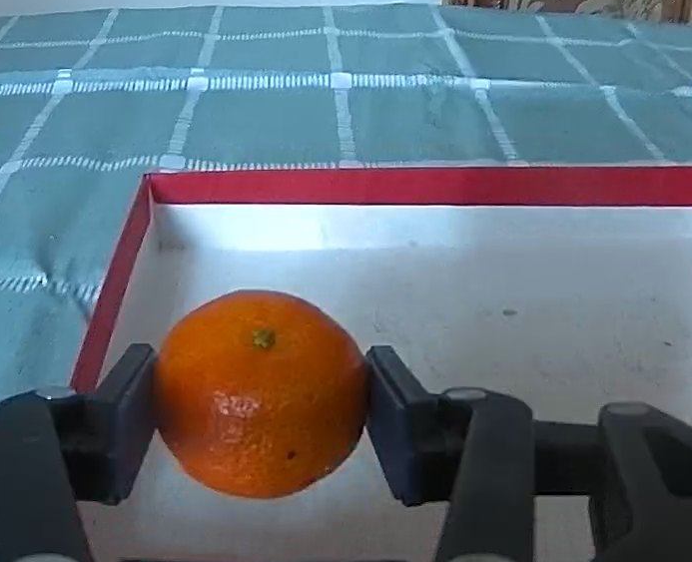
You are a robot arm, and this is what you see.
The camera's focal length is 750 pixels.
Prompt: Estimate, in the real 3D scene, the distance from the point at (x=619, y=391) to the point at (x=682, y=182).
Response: 0.117 metres

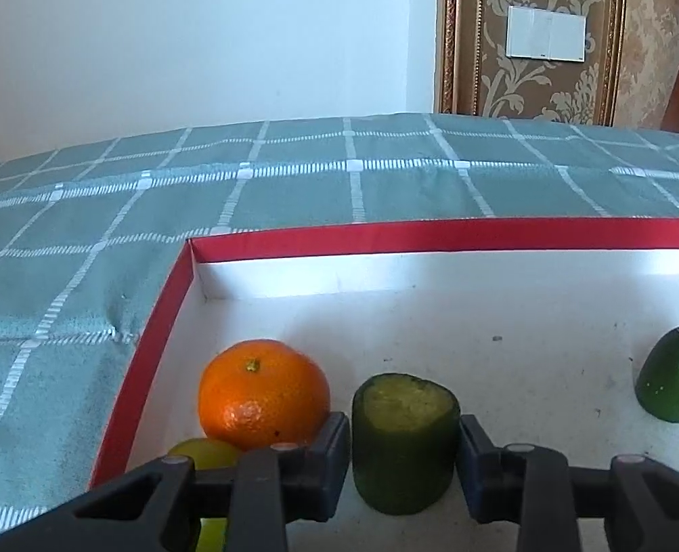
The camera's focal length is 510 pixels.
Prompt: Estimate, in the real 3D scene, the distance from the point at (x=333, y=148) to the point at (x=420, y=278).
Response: 0.243 metres

